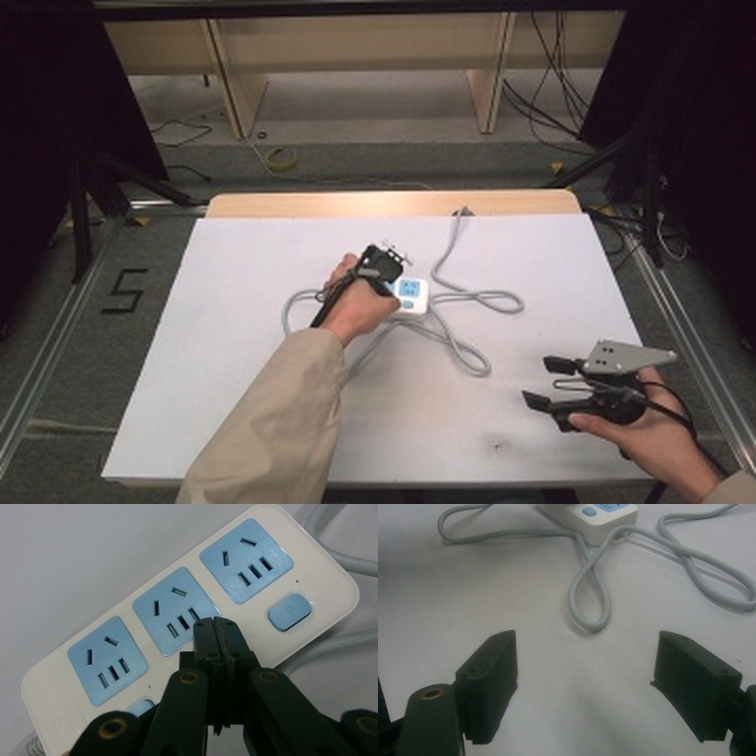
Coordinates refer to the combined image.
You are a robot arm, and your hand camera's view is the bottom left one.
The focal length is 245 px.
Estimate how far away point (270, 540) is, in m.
0.12
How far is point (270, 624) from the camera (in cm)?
11.2
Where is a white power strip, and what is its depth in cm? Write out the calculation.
Location: (191, 621)
Endpoints: (42, 742), (319, 547)
Apparent size = sqrt((319 - 42)**2 + (742 - 547)**2) = 339 px
Physical size ~ 16.4 cm
Distance from the camera = focal length * physical size / apparent size = 245 * 16.4 / 339 = 11.9 cm
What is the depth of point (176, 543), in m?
0.16
